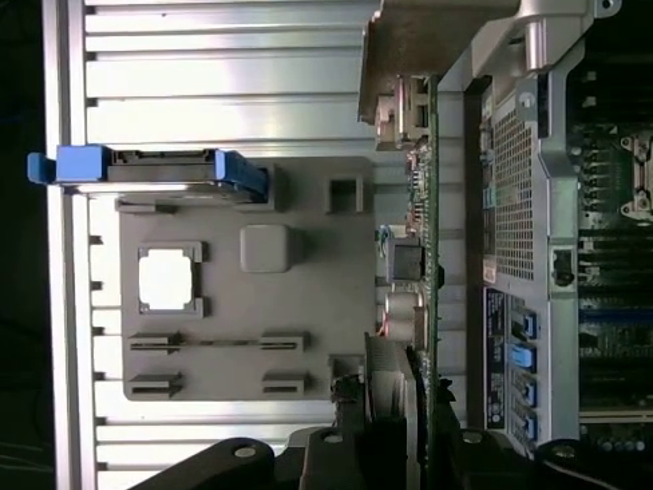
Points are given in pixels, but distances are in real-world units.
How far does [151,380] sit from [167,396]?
0.019m

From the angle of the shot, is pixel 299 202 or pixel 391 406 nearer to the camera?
pixel 391 406

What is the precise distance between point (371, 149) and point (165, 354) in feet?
0.793

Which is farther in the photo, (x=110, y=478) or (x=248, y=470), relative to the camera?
(x=110, y=478)

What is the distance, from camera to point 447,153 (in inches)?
17.56

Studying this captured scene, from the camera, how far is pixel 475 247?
43.0 cm

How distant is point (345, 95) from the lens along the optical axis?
453 mm

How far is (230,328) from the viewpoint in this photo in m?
0.458

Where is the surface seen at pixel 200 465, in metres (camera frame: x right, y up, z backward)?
(-0.023, -0.040, -0.097)

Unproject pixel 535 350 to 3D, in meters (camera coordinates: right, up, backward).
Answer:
(0.123, -0.062, -0.301)

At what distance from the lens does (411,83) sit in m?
0.131

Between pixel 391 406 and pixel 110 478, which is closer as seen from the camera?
pixel 391 406

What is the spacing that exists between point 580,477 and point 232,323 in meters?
0.388

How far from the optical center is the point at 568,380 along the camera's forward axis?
0.917 ft

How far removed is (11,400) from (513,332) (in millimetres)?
1365

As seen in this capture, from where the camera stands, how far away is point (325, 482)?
0.298ft

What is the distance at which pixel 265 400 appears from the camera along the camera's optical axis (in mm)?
465
